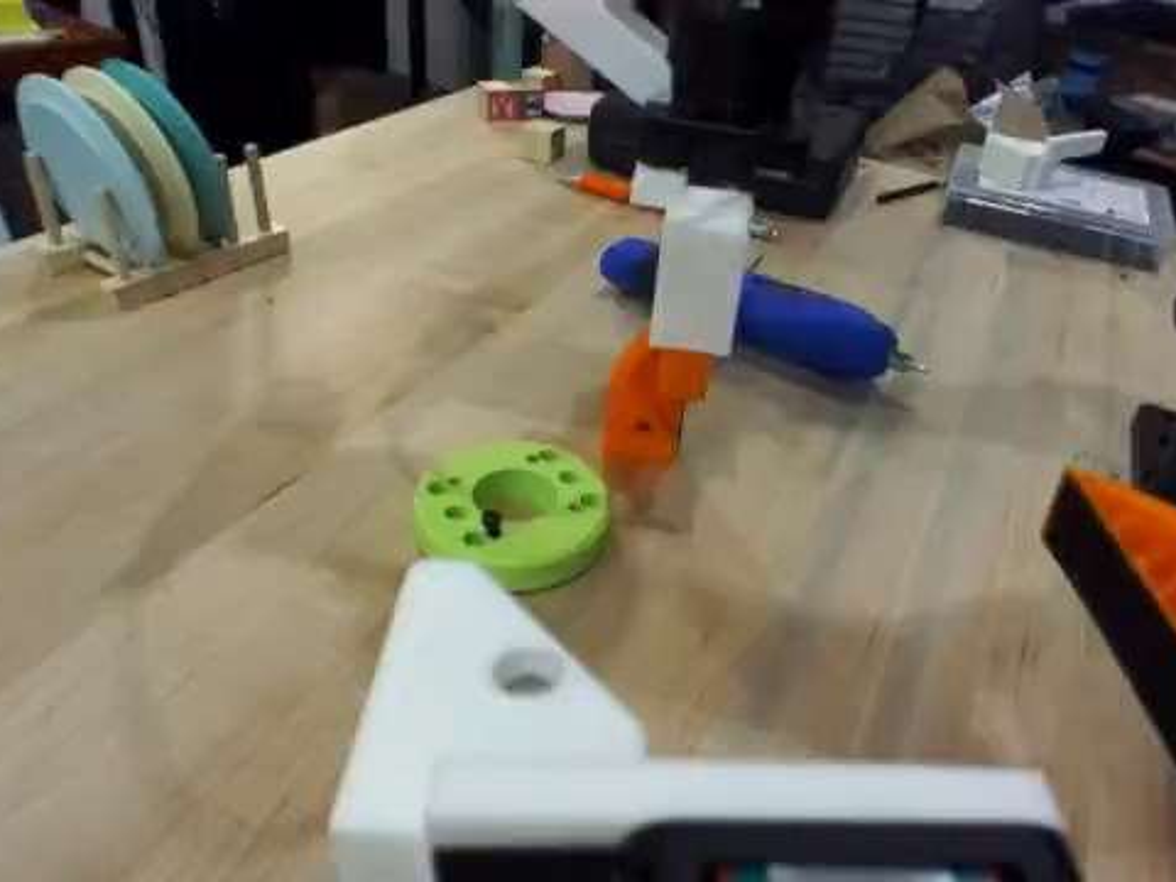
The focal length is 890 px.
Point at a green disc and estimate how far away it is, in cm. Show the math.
Pixel: (510, 498)
Edge pixels: (415, 516), (608, 516)
Span in pixels = 608 − 415 = 193 px
True span ≈ 8.4 cm
Distance = focal length × true span ÷ span in pixels = 890 × 8.4 ÷ 193 = 38.7 cm
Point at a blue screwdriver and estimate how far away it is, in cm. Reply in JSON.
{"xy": [809, 329], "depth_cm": 53.8}
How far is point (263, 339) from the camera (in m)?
0.525
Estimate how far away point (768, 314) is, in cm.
55.0
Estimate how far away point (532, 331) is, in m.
0.565
